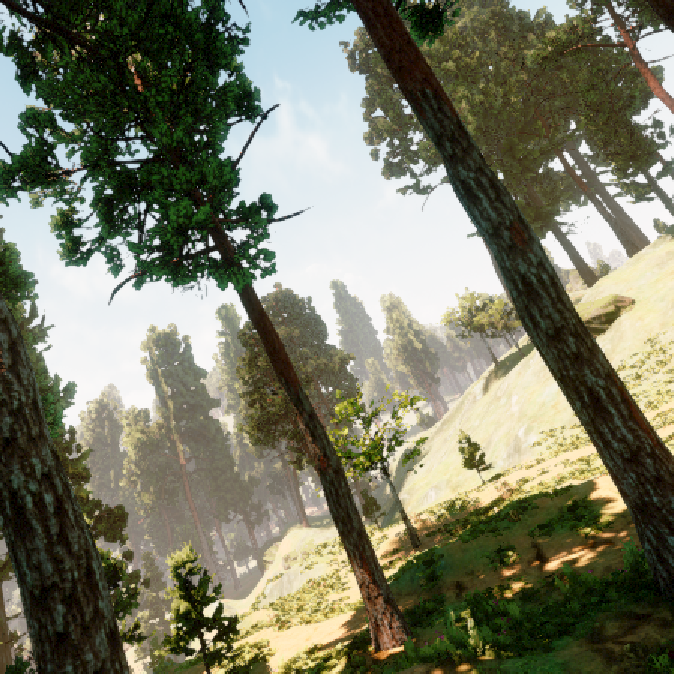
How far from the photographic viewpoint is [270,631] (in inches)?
664

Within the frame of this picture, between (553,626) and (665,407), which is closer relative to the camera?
(553,626)

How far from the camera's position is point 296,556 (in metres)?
72.6

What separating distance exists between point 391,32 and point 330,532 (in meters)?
72.0

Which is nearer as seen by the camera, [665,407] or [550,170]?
[665,407]

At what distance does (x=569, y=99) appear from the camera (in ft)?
194

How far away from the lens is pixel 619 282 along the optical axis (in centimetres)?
4669

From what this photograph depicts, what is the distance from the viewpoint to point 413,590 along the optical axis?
1424 centimetres

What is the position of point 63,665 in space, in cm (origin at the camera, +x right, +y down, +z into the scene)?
(-243, 286, 430)

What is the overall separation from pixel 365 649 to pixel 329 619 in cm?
488

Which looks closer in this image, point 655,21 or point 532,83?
point 655,21

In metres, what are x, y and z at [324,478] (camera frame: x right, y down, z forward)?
(-0.38, 3.27, 11.91)

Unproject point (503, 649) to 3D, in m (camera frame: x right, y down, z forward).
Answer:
(2.21, 4.22, 7.45)

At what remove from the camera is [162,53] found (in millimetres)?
10762

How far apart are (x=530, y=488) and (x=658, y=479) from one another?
1658cm

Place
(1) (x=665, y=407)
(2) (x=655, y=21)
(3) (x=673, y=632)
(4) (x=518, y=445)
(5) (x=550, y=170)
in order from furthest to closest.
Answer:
(5) (x=550, y=170), (2) (x=655, y=21), (4) (x=518, y=445), (1) (x=665, y=407), (3) (x=673, y=632)

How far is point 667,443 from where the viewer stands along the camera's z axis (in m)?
15.1

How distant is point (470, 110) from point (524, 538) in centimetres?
5654

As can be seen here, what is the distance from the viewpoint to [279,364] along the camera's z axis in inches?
482

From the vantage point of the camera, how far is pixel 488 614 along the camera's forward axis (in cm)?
1055

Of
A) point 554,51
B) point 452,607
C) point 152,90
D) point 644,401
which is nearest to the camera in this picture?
point 152,90

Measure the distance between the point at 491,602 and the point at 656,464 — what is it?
5.41 m

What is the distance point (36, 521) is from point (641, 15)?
5729 cm
